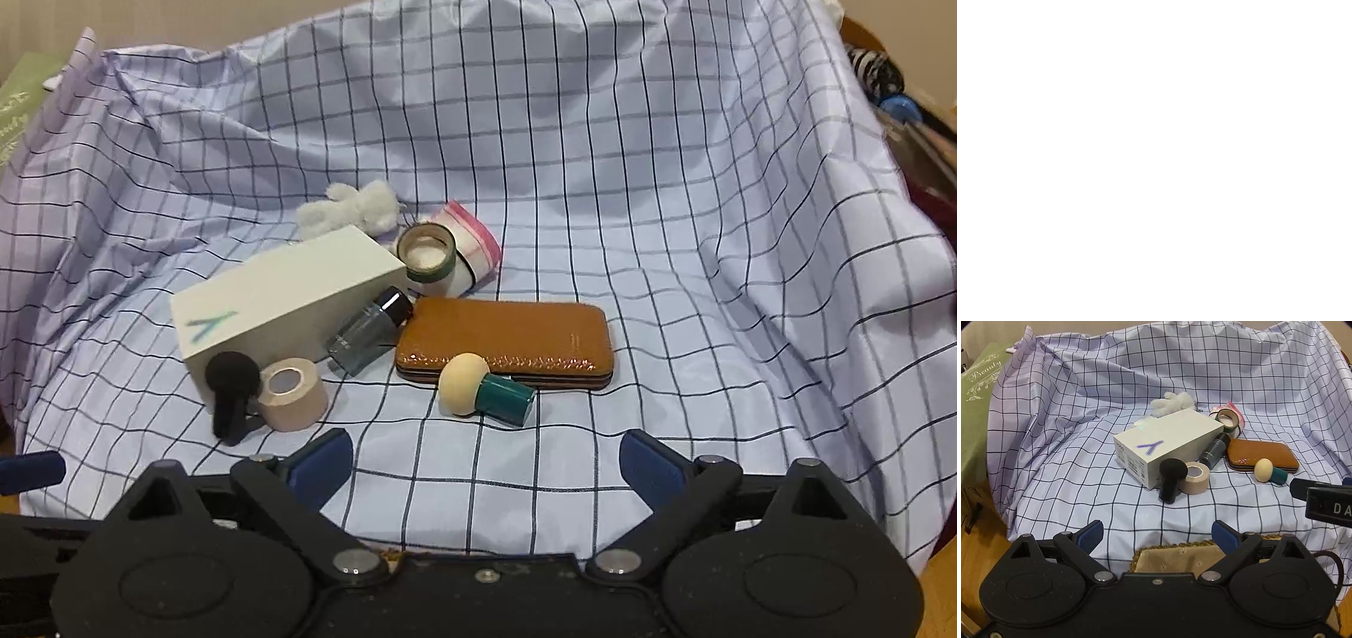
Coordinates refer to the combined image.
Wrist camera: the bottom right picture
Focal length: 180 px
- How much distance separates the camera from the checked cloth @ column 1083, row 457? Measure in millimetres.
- Around 328 millimetres.
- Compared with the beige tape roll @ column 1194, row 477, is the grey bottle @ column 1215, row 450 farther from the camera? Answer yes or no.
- Yes.
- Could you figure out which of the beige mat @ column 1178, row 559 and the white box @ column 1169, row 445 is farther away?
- The white box is the farther one.
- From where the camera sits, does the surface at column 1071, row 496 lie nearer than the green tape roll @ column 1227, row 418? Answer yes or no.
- Yes.
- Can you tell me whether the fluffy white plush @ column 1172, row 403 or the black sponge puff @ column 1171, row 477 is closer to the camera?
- Pretty sure it's the black sponge puff.
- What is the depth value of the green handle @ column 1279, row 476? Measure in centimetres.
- Approximately 24.6 centimetres.
